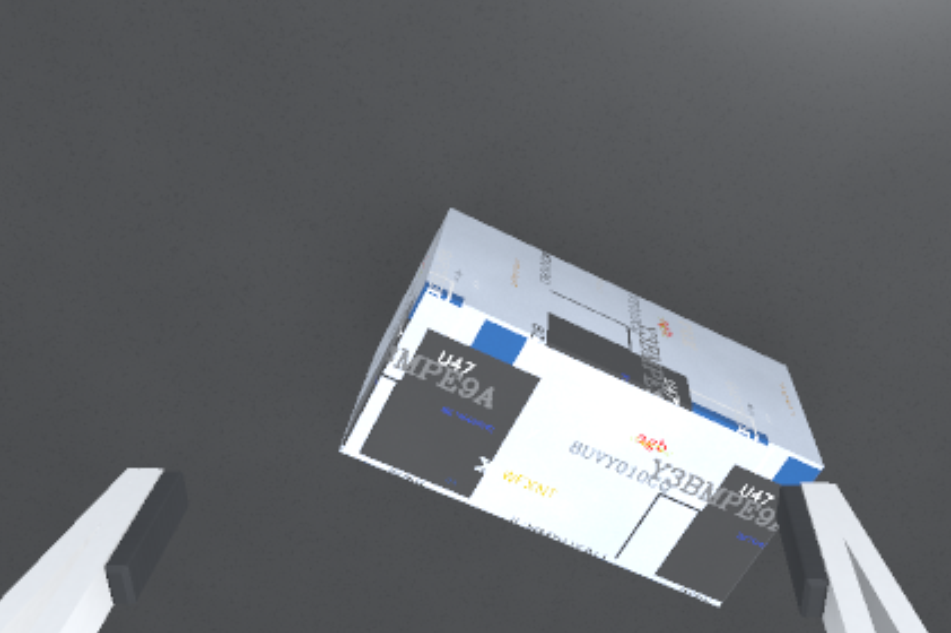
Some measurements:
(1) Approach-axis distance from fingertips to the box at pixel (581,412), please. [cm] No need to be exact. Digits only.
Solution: 10
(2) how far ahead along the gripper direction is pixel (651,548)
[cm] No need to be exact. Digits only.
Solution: 10
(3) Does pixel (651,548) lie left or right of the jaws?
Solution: right
